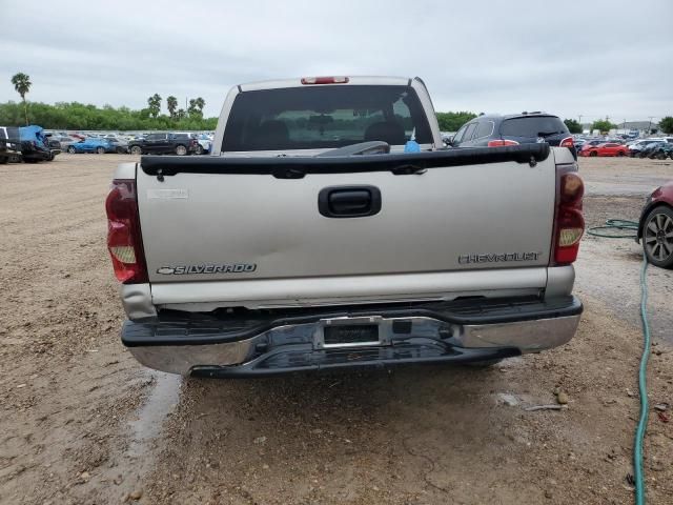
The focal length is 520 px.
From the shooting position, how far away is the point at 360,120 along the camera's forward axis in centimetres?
455

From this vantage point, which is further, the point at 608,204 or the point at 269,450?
the point at 608,204

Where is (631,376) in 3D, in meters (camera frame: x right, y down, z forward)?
(2.02, 0.85, 3.59)

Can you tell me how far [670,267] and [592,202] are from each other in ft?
21.1

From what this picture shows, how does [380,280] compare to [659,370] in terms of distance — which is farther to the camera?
[659,370]

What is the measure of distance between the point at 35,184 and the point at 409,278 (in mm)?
17263

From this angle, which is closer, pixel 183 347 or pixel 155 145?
pixel 183 347

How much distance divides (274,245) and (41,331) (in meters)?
3.11

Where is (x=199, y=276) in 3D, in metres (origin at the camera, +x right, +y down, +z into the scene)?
(-0.66, 0.11, 2.54)

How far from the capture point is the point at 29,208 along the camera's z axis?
1153cm

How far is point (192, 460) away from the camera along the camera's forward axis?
276 centimetres

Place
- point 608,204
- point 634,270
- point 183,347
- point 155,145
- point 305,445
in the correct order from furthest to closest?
point 155,145, point 608,204, point 634,270, point 305,445, point 183,347

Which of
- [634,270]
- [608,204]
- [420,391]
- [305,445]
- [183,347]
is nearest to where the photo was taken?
[183,347]

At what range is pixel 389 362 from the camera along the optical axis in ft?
8.36

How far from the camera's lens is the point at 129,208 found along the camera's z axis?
2432 millimetres

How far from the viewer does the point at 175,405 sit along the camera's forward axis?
3.34 metres

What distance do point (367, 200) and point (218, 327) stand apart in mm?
939

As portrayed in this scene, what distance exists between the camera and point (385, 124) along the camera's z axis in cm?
451

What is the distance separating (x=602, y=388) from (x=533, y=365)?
0.49 m

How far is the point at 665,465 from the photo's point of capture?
2.63 meters

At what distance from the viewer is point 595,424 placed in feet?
9.91

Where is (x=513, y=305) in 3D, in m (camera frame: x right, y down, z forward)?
(0.90, 0.27, 2.66)

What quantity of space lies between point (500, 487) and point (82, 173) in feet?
75.9
